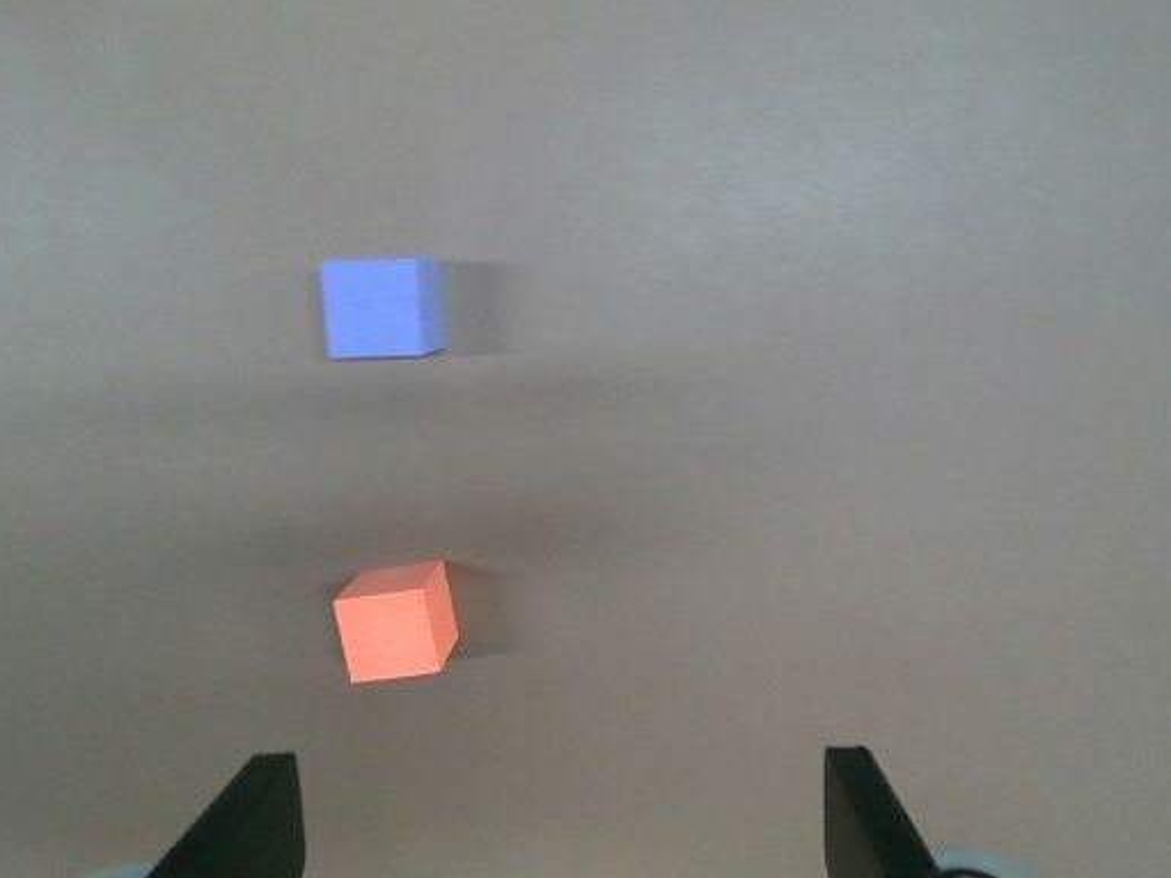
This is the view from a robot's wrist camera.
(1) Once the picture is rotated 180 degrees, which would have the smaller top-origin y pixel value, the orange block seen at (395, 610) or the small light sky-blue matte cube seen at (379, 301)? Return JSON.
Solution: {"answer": "the orange block"}
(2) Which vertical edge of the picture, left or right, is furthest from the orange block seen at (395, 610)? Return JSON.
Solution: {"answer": "right"}
